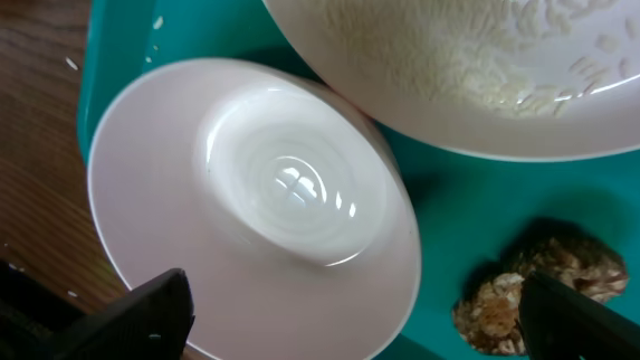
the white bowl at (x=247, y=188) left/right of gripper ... left
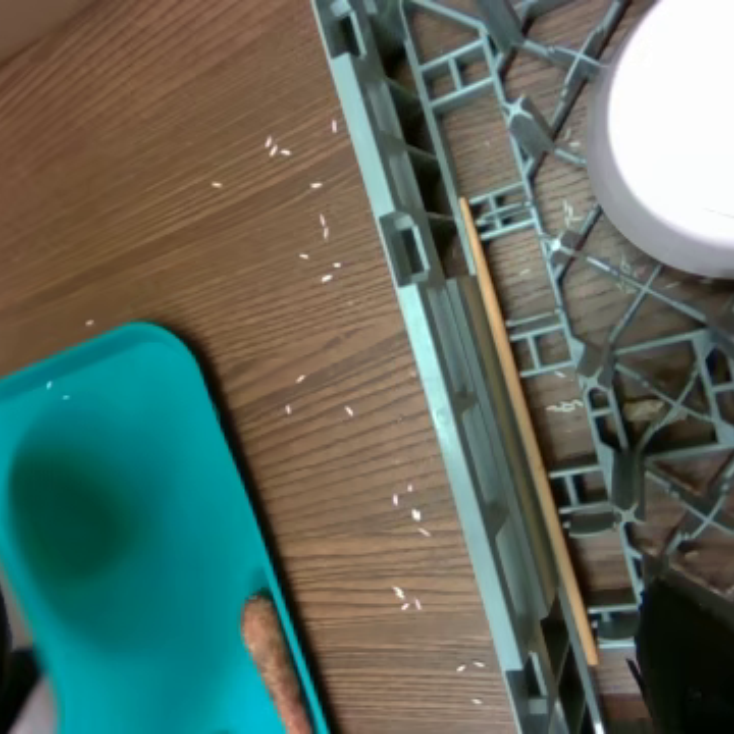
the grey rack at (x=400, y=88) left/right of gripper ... right
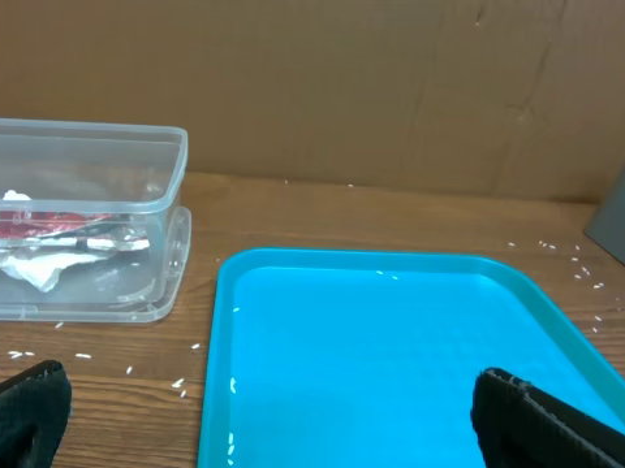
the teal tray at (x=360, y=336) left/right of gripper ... right
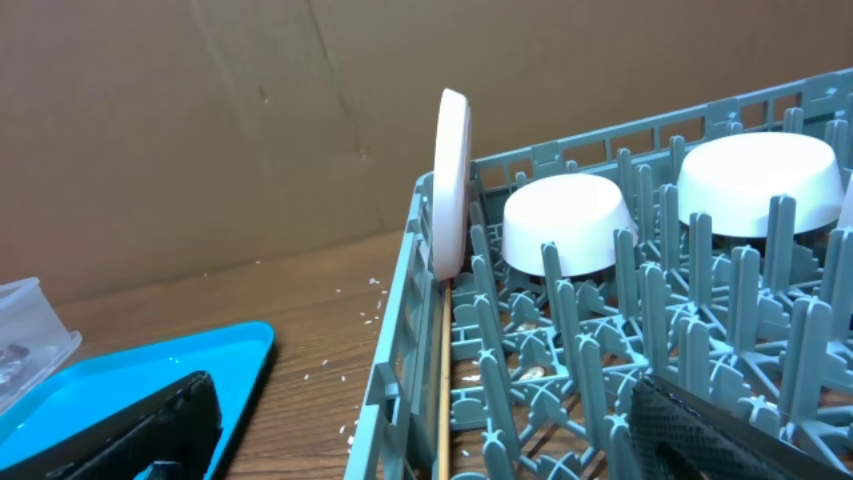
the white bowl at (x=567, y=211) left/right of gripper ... right
